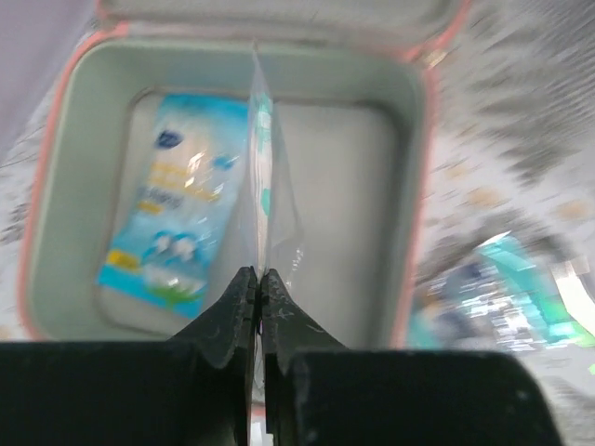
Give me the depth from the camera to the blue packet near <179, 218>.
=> Approximately 12.0 inches.
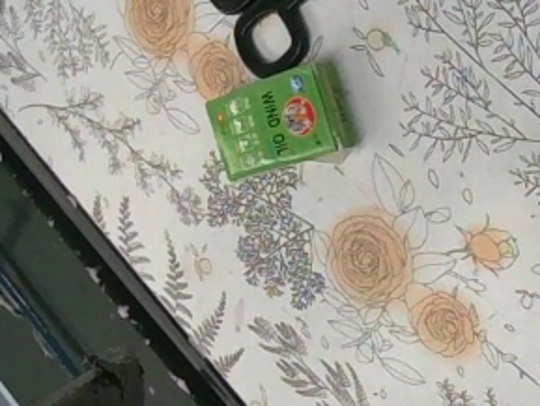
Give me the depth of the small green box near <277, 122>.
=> Approximately 12.9 inches.
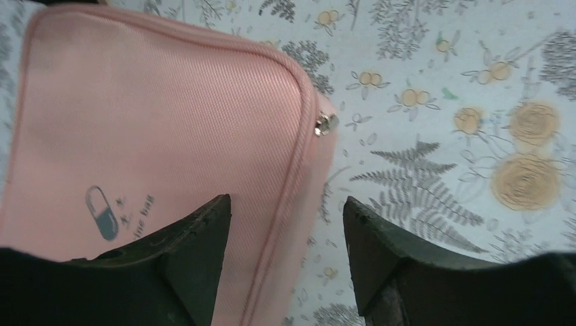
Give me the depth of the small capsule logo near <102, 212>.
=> Approximately 7.7 inches.
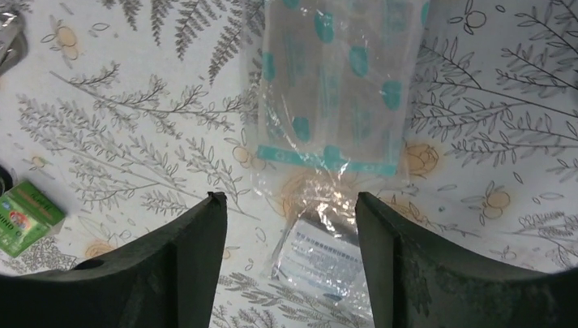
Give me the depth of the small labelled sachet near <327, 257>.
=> Approximately 7.7 inches.
